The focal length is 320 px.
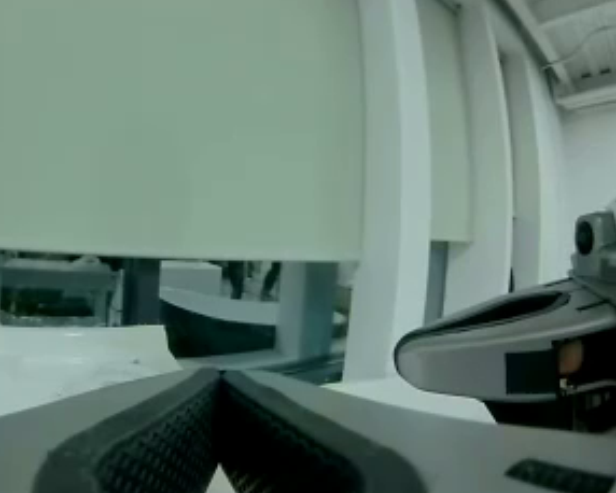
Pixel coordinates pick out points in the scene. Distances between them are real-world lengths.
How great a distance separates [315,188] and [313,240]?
0.165 metres

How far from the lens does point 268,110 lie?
0.905 metres

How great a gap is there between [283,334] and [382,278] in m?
0.607

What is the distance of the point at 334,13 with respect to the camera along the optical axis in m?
1.031

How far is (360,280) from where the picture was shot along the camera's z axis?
3.953 feet

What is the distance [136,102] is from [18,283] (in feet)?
2.848

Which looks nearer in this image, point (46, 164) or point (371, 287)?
point (46, 164)

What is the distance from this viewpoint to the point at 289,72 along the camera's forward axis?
936 mm

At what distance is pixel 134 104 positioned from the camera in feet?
2.190

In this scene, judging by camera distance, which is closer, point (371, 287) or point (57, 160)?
point (57, 160)

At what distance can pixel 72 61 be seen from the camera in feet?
1.821

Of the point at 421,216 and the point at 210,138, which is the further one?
the point at 421,216

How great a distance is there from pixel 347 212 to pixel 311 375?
0.682 m

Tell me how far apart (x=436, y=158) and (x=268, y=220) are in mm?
901

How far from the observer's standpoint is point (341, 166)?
3.612 ft

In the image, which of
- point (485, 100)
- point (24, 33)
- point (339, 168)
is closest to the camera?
point (24, 33)

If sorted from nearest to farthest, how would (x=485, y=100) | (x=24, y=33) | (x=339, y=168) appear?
1. (x=24, y=33)
2. (x=339, y=168)
3. (x=485, y=100)

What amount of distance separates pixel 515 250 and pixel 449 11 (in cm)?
144.6

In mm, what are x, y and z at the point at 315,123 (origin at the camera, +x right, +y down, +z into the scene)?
(35, -391, 1017)

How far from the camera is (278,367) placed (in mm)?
1360

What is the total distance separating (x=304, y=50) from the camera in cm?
96.5

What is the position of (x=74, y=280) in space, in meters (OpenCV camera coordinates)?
(-0.887, 0.156, 1.044)

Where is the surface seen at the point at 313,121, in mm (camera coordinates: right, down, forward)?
(29, -397, 1010)
